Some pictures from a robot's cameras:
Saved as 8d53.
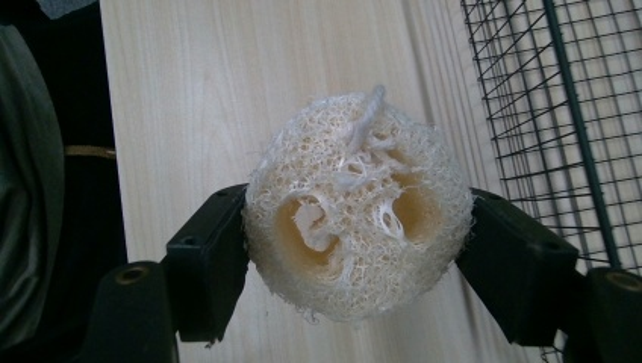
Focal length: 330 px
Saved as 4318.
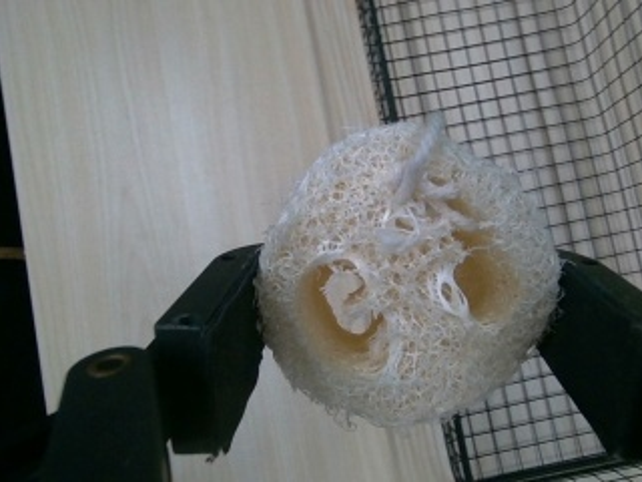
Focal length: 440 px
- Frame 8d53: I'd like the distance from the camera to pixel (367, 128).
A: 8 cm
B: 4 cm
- A
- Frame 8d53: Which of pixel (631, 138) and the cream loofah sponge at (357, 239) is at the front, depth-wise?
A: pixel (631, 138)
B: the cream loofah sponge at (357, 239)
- B
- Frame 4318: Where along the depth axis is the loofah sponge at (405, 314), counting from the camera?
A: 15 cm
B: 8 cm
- B
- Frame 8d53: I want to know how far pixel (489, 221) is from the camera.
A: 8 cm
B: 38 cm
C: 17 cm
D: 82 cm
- A
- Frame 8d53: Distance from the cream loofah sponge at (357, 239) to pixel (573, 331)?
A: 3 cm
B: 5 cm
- B
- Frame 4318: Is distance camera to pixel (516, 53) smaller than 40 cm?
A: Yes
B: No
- A
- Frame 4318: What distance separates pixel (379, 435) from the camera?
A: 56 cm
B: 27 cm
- B
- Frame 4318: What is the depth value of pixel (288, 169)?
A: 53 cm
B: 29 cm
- B
